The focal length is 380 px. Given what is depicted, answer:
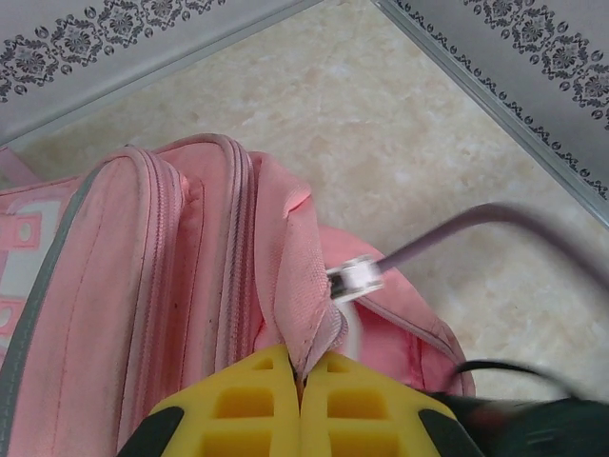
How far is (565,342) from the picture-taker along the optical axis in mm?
454

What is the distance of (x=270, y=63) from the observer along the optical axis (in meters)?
0.567

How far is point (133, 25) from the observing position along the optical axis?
1.612 ft

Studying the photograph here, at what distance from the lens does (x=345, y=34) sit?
23.64 inches

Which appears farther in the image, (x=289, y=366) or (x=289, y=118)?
(x=289, y=118)

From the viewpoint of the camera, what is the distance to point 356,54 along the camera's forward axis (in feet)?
1.928

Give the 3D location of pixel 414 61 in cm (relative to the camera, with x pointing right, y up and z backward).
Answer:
(18.5, 27.1, -59.2)

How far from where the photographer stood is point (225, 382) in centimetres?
7.3

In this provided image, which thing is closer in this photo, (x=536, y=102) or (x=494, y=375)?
(x=494, y=375)

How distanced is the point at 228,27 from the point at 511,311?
57.7 centimetres

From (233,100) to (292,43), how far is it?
0.471 ft

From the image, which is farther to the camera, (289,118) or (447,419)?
(289,118)

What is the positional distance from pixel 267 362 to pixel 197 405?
0.068ft

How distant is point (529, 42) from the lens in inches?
21.51

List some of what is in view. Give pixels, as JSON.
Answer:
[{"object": "bag", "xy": [144, 286]}]

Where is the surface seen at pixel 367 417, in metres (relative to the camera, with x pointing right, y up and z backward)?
(0.014, -0.036, -0.073)

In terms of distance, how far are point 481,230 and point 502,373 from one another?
0.179m

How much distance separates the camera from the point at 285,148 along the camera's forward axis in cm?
51.8
